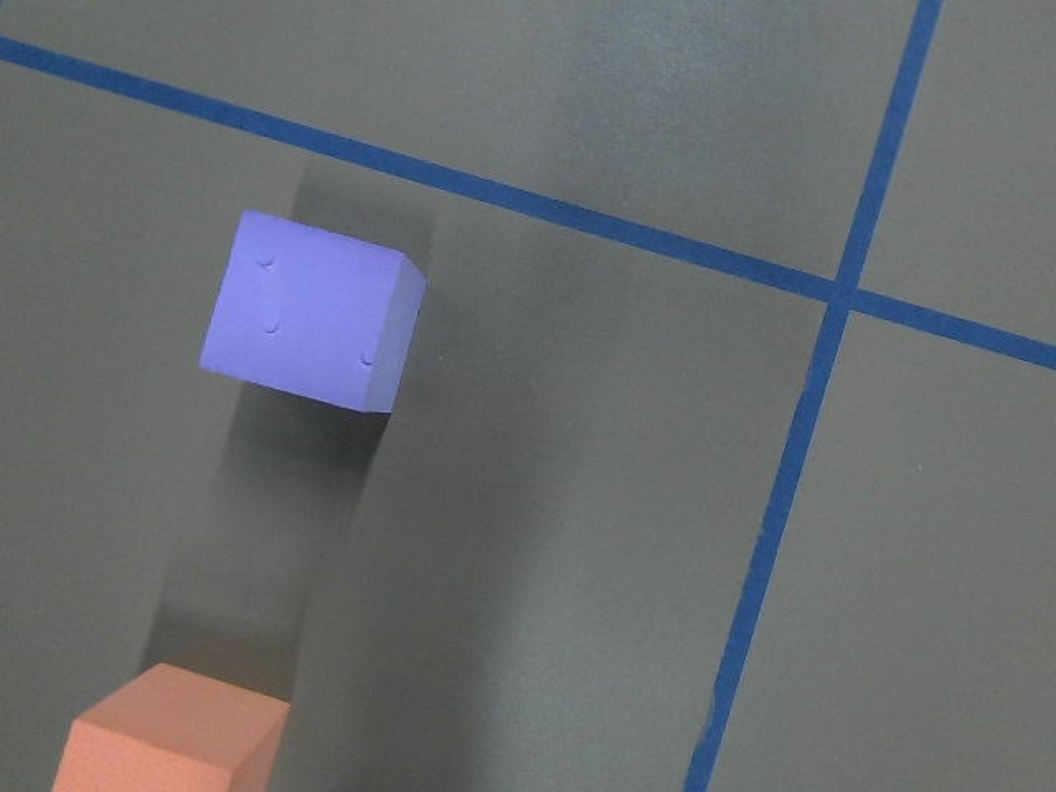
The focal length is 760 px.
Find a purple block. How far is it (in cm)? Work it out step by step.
Position in the image: (317, 306)
Endpoints: (222, 287), (409, 340)
Size in pixels = √((409 − 222)² + (340 − 287)²) = 194 px
Real size ≈ 7.5 cm
Depth = focal length × real size ÷ size in pixels = 760 × 7.5 ÷ 194 = 29.4 cm
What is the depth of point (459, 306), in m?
0.335
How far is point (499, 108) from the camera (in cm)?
33.6
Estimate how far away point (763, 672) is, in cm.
33.0
